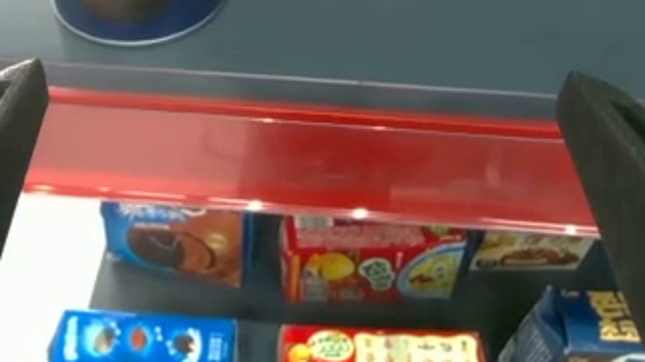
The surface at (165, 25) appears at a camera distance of 8.4 in.
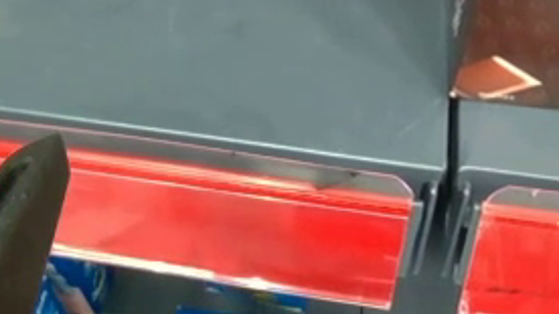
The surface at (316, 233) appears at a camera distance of 8.1 in.
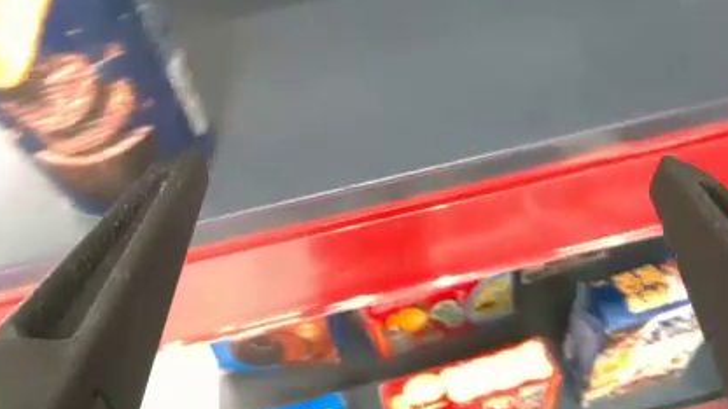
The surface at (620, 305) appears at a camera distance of 16.5 in.
